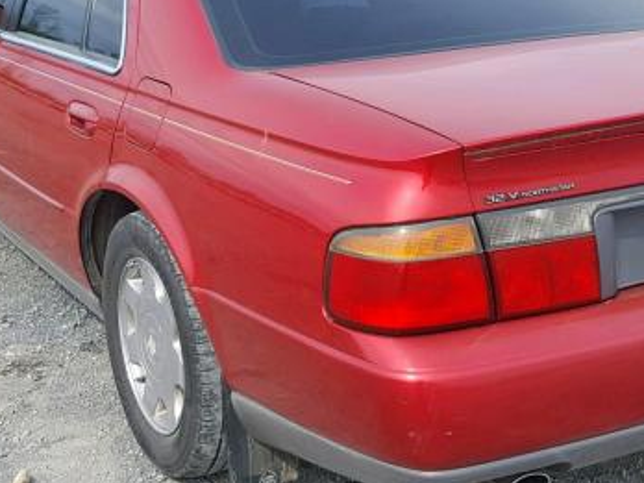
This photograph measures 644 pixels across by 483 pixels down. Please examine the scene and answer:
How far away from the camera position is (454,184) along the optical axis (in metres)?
2.40

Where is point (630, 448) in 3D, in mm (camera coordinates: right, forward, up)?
(685, 2609, -462)

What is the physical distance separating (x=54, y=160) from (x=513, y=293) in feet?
6.03

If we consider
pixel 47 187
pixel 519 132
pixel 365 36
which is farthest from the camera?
pixel 47 187

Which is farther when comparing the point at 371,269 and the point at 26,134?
the point at 26,134

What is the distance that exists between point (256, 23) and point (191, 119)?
341mm

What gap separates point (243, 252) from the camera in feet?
9.09

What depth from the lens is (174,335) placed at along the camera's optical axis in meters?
3.20

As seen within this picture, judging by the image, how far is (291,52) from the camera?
121 inches

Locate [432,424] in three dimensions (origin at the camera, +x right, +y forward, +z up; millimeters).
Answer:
(224, 2412, -372)

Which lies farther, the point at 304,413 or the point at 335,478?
the point at 335,478

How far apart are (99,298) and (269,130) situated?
126 centimetres

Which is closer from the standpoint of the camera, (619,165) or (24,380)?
(619,165)

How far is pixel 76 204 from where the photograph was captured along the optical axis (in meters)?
3.63

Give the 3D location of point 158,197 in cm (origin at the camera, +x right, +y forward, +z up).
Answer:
(-42, 311, 12)

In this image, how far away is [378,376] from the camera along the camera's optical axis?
244cm

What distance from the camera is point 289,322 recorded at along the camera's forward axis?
265cm

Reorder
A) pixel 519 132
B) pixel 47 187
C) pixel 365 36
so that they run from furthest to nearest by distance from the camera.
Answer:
pixel 47 187
pixel 365 36
pixel 519 132

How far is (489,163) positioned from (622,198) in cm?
34

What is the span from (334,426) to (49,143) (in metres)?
1.64

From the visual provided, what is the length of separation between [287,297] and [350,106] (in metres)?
0.45

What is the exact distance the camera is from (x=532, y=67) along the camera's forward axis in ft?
9.46

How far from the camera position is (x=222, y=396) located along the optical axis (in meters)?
3.05
